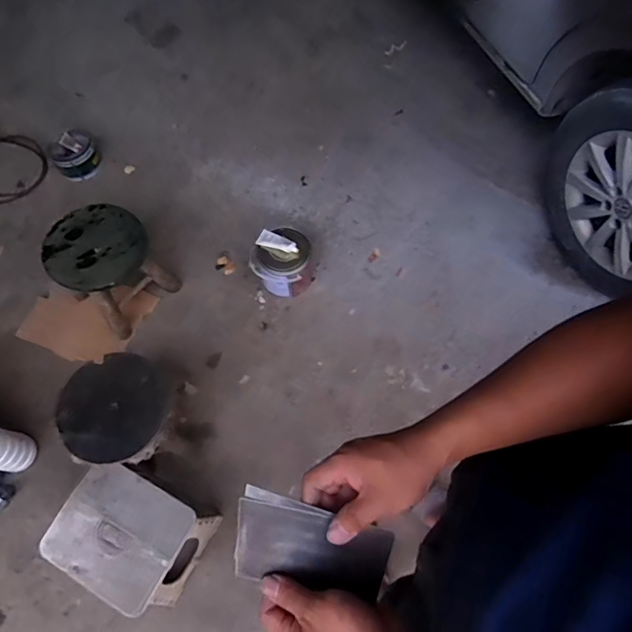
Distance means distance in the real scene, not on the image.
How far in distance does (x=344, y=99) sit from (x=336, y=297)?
87.4 centimetres

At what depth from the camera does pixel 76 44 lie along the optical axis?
6.576 feet

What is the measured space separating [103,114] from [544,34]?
5.220 feet

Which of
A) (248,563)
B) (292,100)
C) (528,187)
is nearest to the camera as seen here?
(248,563)

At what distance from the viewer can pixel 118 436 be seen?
3.573 ft

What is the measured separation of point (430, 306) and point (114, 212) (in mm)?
966

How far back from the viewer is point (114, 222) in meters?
1.312

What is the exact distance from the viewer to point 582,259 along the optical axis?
1.552 metres

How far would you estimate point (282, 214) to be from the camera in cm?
166.5

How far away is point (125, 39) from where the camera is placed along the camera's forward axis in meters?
2.013

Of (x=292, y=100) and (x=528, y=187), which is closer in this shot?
(x=528, y=187)

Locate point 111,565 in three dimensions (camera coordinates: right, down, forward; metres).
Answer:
(-0.434, 0.530, 1.021)

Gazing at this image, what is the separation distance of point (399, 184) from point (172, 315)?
887 millimetres

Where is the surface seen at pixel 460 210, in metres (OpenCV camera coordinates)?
(0.490, -0.360, 1.636)

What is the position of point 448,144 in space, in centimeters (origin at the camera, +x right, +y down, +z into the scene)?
(48.4, -62.8, 175.5)

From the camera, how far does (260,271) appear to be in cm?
139.6

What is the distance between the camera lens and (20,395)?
4.578 feet

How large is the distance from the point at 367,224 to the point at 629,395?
1304 mm

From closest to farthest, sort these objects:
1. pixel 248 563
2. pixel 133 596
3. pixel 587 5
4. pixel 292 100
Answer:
pixel 248 563 < pixel 133 596 < pixel 587 5 < pixel 292 100

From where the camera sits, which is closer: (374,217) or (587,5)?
(587,5)

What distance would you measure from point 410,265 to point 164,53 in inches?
55.54

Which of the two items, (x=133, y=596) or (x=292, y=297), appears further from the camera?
(x=292, y=297)

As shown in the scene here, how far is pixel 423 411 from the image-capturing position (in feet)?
4.315
